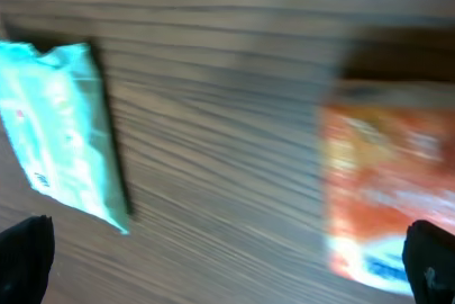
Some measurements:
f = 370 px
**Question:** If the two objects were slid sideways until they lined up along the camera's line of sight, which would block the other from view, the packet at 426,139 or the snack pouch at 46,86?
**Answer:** the packet

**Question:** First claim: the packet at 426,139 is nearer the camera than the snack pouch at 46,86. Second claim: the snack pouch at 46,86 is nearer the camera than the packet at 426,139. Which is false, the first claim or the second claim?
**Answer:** the second claim

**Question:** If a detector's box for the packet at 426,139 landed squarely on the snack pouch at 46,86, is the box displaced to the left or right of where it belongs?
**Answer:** left

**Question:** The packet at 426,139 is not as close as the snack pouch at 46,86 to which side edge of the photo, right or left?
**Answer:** left

